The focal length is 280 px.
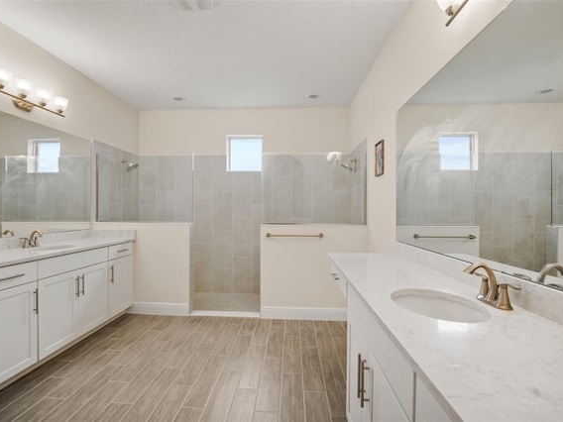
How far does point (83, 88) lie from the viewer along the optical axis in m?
3.00

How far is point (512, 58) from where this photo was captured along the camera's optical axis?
1095mm

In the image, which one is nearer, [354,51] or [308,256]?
[354,51]

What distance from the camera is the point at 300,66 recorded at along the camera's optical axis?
2883 mm

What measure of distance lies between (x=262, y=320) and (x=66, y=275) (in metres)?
1.87

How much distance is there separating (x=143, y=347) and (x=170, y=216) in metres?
1.65

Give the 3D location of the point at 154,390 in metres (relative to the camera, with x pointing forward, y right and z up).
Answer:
(1.79, -0.84, -1.18)

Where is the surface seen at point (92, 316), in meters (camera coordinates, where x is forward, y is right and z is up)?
(2.48, -1.73, -0.97)

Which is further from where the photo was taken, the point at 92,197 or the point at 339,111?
the point at 339,111

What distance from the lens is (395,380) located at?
0.82 meters

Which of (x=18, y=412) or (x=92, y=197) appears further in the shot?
(x=92, y=197)

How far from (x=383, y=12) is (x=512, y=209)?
1794 mm

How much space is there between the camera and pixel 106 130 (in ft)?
11.1

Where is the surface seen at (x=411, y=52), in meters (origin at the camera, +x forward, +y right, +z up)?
(1.96, 0.90, 1.10)

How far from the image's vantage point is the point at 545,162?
38.1 inches

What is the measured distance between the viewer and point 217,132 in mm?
4112

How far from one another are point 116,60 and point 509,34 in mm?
3106

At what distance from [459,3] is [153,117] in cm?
394

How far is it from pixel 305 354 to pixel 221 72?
9.53ft

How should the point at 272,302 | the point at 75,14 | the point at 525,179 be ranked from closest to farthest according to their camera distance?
the point at 525,179 → the point at 75,14 → the point at 272,302

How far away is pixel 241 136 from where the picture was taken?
4.14 metres

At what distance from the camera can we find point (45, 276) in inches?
77.9

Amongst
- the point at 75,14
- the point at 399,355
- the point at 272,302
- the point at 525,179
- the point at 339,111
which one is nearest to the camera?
the point at 399,355
